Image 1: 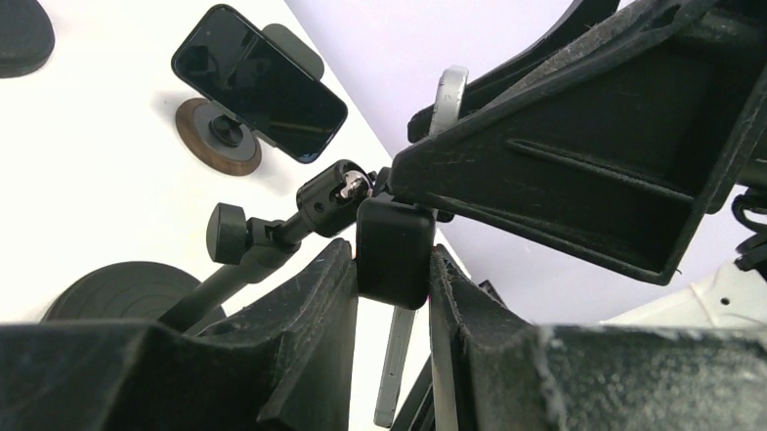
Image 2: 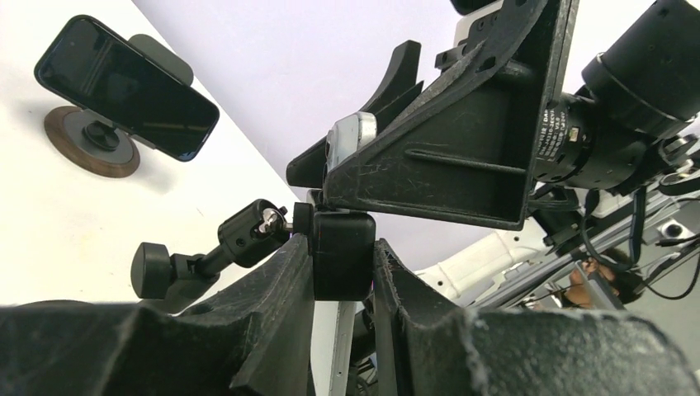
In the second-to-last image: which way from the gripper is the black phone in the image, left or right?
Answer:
left
